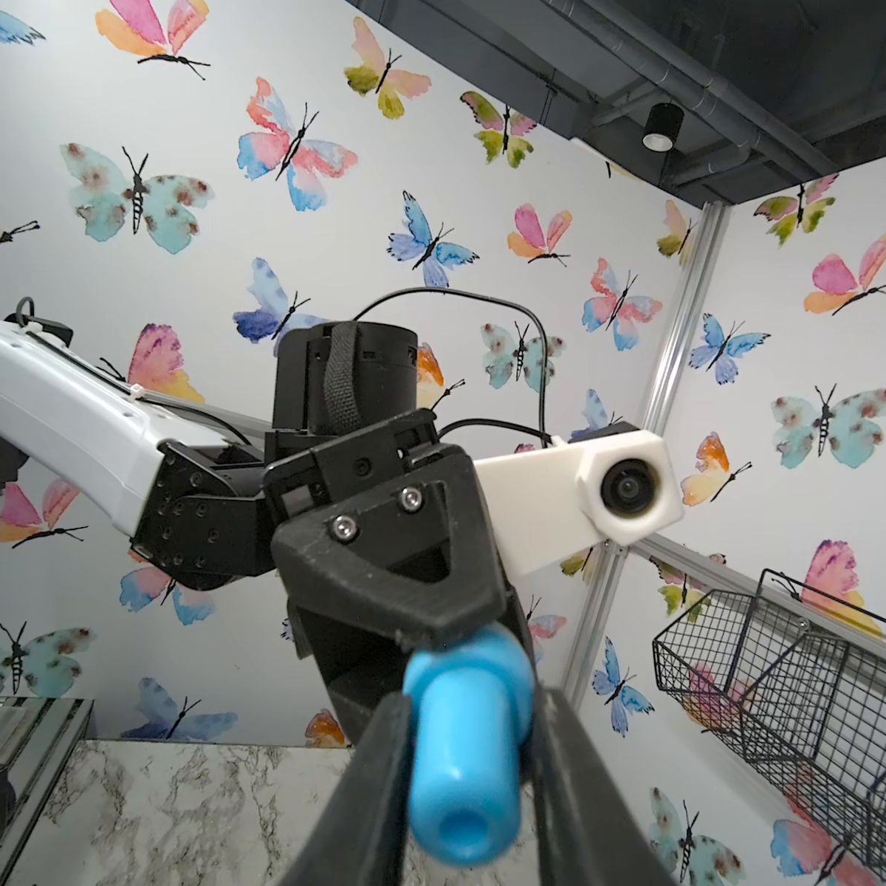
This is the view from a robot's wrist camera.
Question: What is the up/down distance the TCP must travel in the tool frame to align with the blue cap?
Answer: 19 millimeters up

